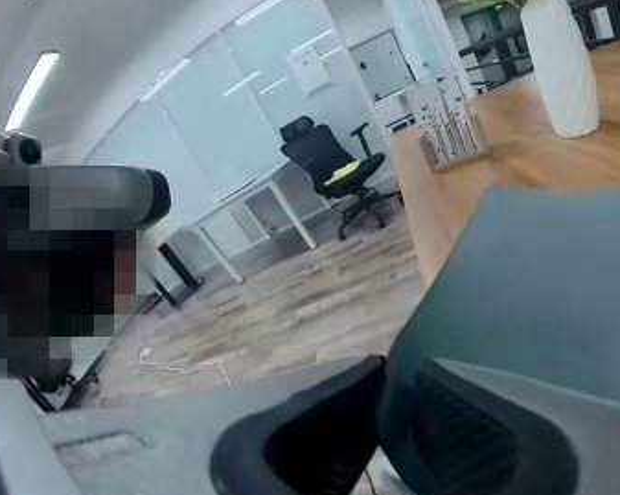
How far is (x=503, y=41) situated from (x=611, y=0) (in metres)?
1.257

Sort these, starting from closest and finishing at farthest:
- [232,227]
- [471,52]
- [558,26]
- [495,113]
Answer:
[558,26] → [495,113] → [471,52] → [232,227]

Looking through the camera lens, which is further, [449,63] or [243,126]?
[243,126]

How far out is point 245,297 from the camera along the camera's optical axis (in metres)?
2.658

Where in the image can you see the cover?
[585,289]

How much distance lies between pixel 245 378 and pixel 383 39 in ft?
13.731

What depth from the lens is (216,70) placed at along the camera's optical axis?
9.494 feet

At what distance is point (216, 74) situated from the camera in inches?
114.80

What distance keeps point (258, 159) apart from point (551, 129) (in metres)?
3.244

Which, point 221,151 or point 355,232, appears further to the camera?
point 221,151

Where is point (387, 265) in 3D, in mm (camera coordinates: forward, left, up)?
(1737, -487, -123)

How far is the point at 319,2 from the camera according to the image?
2.378m

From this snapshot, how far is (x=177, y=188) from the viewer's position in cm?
362.5

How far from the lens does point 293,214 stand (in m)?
2.407

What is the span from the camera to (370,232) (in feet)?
7.346

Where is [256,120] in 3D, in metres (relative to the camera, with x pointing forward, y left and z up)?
(3.069, 0.656, 1.413)

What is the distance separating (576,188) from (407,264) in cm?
148.9

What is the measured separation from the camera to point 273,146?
124.47 inches
